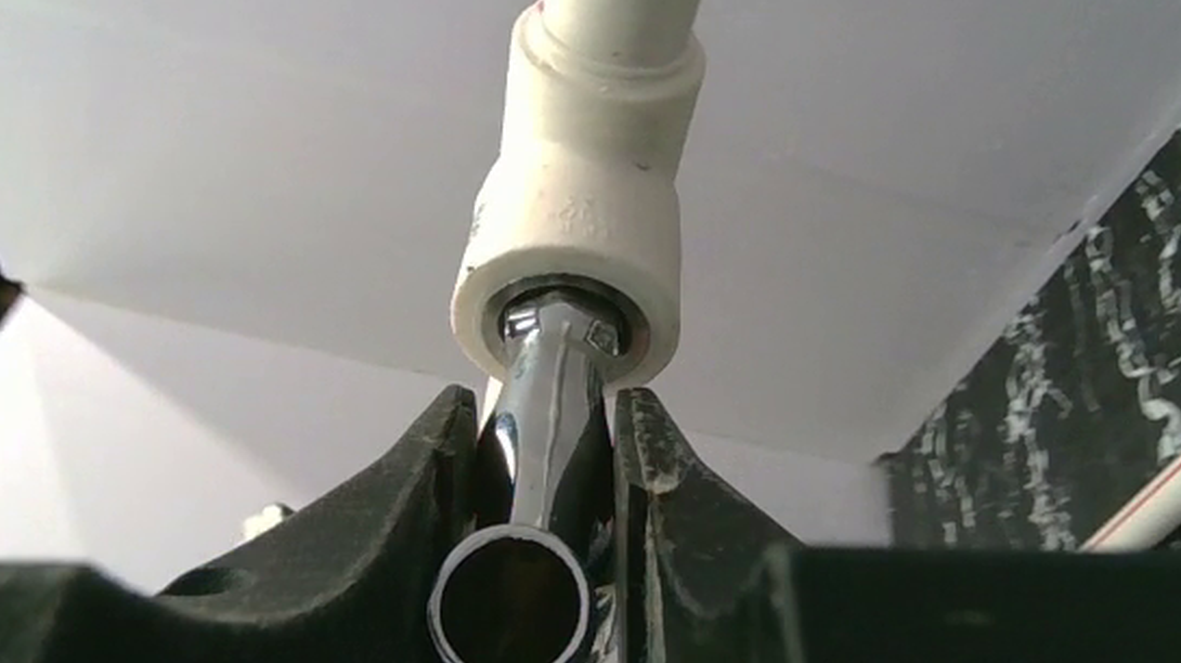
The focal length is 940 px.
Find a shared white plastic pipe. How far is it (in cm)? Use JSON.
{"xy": [577, 219], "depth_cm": 14.5}
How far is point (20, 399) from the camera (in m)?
0.940
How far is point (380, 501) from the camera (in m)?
0.097
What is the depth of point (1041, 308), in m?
0.747
